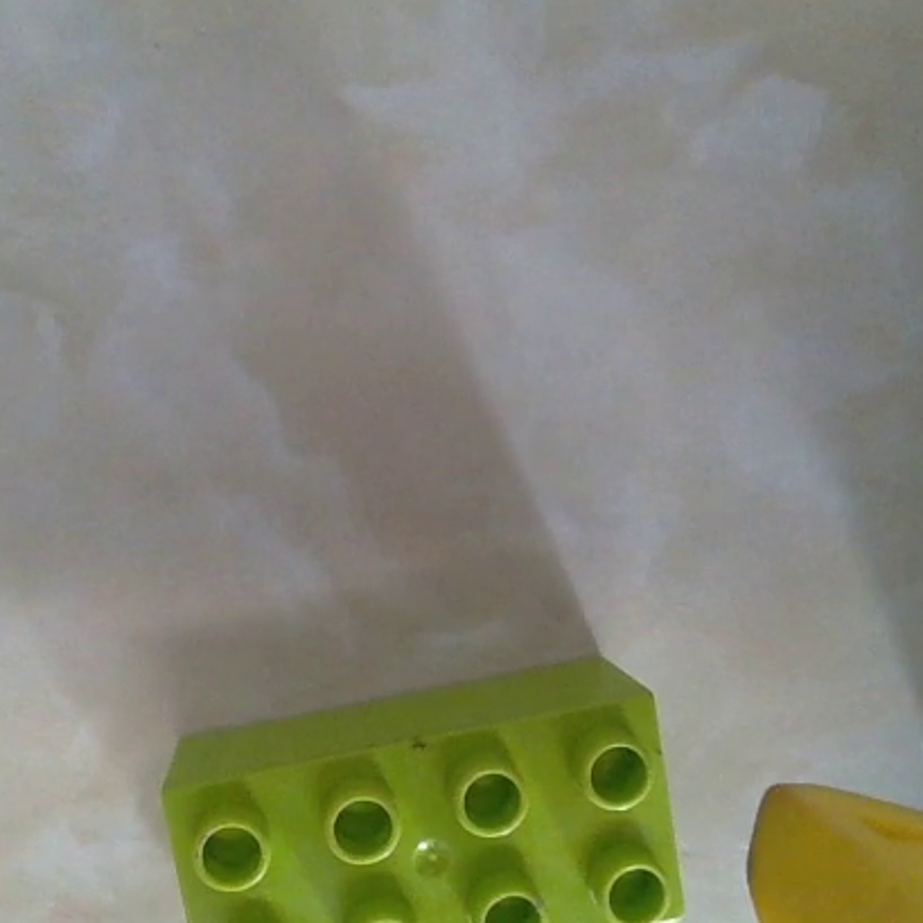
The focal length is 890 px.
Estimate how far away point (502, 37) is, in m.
0.124
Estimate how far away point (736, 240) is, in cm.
12.9
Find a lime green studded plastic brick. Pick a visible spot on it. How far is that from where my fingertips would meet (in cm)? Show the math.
Where the fingertips would meet: at (371, 825), depth ≈ 9.4 cm
Lime green studded plastic brick: at (472, 822), depth ≈ 10.7 cm
Forward = object depth - fingertip depth = 10.7 - 9.4 = 1.3 cm
Right of the fingertips ≈ 1.2 cm
Down from the fingertips ≈ 0.5 cm
Total distance = sqrt(forward^2 + right^2 + down^2) = sqrt(1.3^2 + 1.2^2 + 0.5^2) = 1.8 cm
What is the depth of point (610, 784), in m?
0.111
